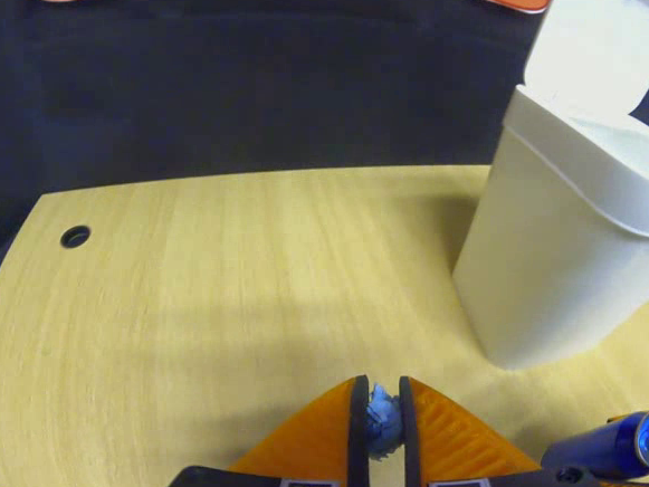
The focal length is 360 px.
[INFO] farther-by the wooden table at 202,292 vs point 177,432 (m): 0.135
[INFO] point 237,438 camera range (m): 0.294
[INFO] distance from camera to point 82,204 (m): 0.497
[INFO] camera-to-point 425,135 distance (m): 0.586
